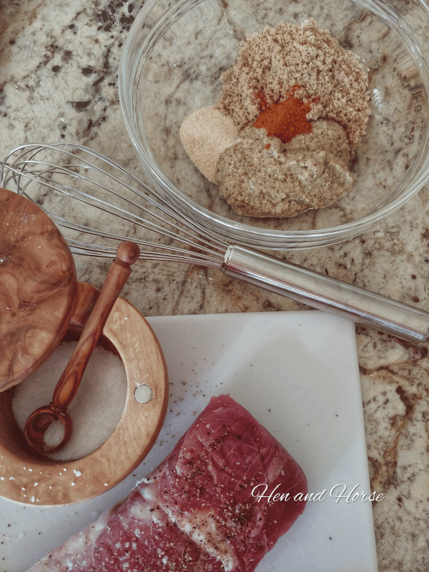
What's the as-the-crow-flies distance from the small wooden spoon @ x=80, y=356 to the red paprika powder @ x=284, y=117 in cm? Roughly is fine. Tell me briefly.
About 16cm apart.
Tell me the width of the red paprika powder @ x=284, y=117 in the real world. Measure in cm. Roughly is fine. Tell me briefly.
Something like 3cm.
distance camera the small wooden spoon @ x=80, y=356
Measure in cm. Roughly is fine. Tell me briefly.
25cm or so.
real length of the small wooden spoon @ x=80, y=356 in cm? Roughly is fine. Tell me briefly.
It's 11cm long.
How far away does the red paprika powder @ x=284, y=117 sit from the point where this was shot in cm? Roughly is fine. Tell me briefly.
Maybe 29cm.
